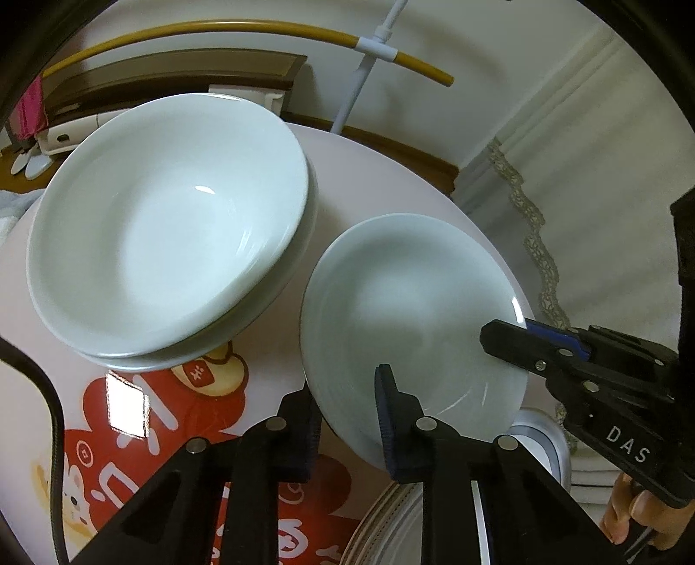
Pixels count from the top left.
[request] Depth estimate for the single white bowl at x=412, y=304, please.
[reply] 0.150 metres
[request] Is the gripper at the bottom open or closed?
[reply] It is open, with its two jaws apart.
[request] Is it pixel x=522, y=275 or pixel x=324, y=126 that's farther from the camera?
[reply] pixel x=324, y=126
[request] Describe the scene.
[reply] White bowls sit on a pale round table, with a red cartoon design visible beneath them. Black gripper jaws reach in from the bottom and the right towards one of the bowls. A light curtain and a white wall are in the background.
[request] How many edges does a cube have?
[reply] Twelve edges
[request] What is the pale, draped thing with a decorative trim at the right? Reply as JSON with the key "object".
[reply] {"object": "curtain"}
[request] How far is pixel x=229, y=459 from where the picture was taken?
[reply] 0.063 metres
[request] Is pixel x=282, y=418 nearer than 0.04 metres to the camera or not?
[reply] no
